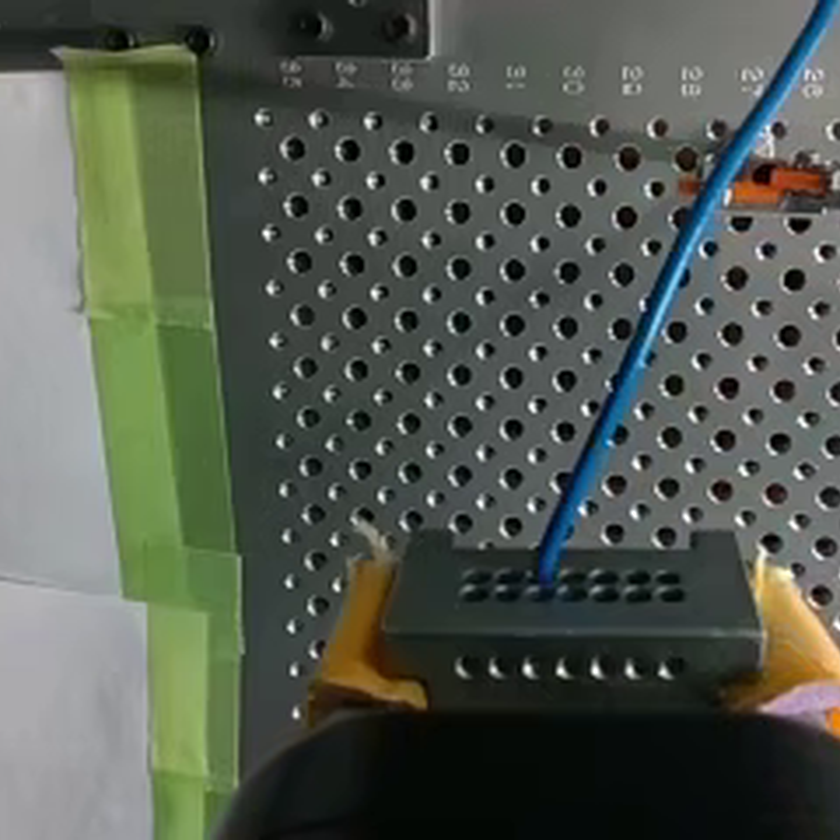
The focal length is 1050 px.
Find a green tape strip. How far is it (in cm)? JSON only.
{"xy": [134, 89], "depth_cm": 38.0}
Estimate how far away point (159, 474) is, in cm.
42.5
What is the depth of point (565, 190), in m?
0.372
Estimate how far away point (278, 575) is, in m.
0.432
